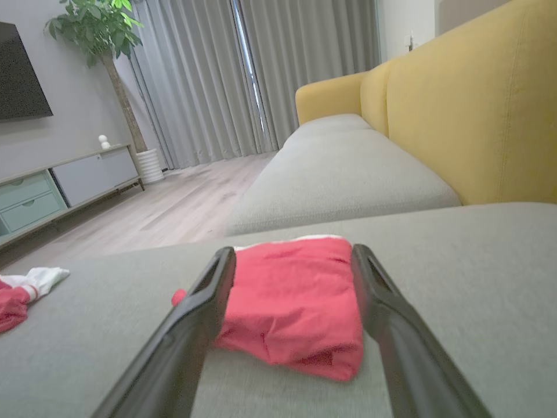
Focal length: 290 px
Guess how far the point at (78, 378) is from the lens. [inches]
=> 10.0 inches.
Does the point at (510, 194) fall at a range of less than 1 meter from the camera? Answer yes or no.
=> Yes.
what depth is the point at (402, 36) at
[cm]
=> 217.1 centimeters.
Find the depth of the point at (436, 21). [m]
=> 1.515 meters.
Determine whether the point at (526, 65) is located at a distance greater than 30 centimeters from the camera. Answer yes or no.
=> Yes.
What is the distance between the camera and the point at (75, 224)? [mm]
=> 2387 millimeters.
